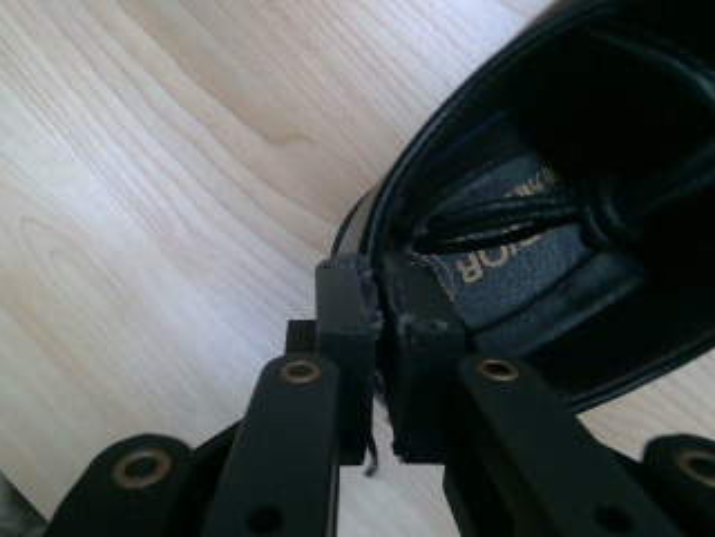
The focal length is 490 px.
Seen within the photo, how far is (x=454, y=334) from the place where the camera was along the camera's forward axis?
79 millimetres

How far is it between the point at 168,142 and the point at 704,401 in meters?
0.242

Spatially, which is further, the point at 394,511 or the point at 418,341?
the point at 394,511

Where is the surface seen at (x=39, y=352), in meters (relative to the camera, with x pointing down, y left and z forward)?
(0.043, 0.165, 0.241)

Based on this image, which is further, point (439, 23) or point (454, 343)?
point (439, 23)

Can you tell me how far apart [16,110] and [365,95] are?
0.165 metres

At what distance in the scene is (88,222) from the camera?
0.222m

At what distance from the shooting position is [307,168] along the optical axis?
20.1cm

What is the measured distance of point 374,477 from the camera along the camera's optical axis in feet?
0.722

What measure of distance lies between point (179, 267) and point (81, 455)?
123mm

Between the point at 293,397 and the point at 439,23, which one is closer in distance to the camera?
the point at 293,397

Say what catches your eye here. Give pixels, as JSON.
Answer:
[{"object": "shoe", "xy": [640, 202]}]

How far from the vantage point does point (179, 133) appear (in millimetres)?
207

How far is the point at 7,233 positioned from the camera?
23.1cm

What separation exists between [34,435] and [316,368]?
0.257 metres

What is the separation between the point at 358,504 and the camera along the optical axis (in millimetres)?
223

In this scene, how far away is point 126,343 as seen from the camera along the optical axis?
0.231 m

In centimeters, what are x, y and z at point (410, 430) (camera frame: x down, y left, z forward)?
(2.8, -0.9, 8.3)
